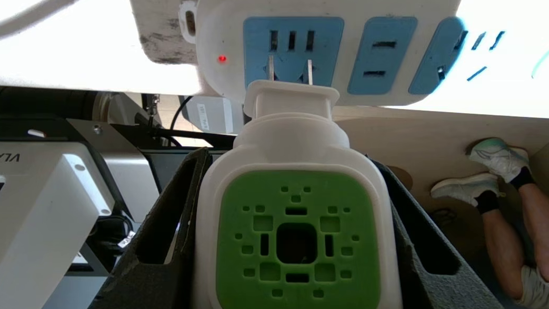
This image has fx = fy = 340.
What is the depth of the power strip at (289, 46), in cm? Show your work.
Actual size ≈ 11.2 cm
Opposite edges: (196, 46), (463, 46)
Size in the image = 463 - 196 = 267 px
Depth = focal length · actual size / size in the image = 340 · 11.2 / 267 = 14.3 cm
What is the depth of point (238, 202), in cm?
8.7
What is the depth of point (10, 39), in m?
0.190
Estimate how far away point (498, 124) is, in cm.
137.6
